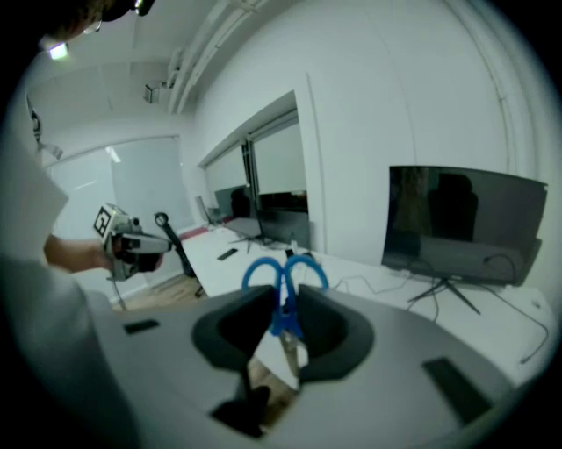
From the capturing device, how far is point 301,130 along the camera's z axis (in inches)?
26.49

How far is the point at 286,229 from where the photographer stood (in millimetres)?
892

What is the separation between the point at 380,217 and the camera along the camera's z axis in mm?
572

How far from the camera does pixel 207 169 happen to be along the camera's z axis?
2.116 meters

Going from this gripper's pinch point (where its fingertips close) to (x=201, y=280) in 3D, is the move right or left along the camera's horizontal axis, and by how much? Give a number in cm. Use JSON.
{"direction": "left", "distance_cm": 46.0}

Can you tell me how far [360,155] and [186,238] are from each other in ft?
6.232

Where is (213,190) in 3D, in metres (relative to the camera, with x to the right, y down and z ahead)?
(-1.229, -0.554, 2.137)

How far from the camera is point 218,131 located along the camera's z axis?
128.5 cm

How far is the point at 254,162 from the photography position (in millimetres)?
1289

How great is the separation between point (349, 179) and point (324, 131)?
29.9 cm

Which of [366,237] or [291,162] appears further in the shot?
[291,162]

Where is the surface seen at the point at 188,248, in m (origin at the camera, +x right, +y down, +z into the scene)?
(-0.924, 0.257, 1.108)

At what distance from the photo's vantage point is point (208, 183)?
2.243 metres

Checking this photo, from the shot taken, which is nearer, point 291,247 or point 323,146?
point 323,146

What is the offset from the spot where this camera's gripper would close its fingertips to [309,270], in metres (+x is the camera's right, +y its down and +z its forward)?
(0.139, 0.195, 0.541)

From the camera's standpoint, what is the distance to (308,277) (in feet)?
1.952

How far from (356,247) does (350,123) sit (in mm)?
668

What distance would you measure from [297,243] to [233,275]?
0.447m

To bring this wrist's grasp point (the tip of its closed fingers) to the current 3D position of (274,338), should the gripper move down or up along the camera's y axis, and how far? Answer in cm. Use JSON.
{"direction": "down", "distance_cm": 31.1}

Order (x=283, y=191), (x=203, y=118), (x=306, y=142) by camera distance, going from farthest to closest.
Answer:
(x=203, y=118) → (x=283, y=191) → (x=306, y=142)

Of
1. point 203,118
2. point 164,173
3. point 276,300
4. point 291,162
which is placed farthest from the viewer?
point 164,173

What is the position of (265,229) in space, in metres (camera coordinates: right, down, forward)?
(-0.147, 0.058, 1.064)

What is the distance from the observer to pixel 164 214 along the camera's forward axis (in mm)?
1238

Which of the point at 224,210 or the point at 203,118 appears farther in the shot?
the point at 203,118

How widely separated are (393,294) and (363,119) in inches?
30.72

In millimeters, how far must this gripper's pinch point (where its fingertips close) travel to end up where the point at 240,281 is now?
613

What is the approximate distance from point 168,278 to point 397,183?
3.079 m
